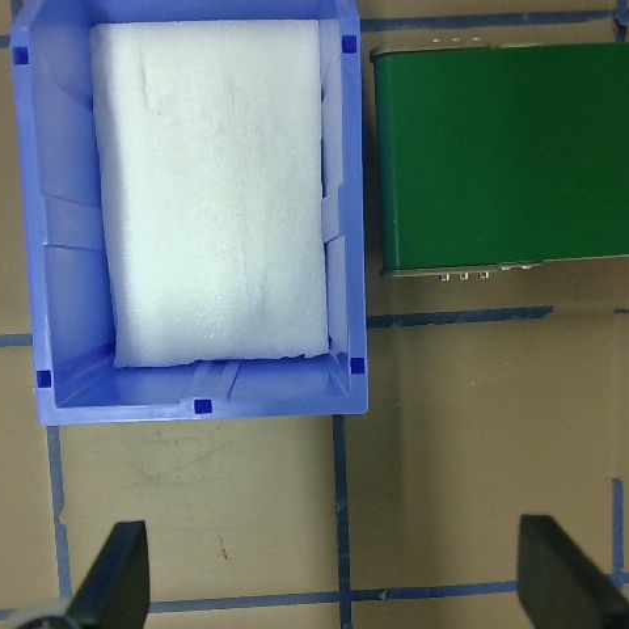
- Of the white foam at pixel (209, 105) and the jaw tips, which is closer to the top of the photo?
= the white foam at pixel (209, 105)
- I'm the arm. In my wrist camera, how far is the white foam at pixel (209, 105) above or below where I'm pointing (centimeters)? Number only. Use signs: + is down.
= -18
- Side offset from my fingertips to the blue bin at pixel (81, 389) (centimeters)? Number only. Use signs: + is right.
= -15
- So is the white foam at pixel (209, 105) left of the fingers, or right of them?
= left
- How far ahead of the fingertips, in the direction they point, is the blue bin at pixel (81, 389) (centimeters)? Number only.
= 25
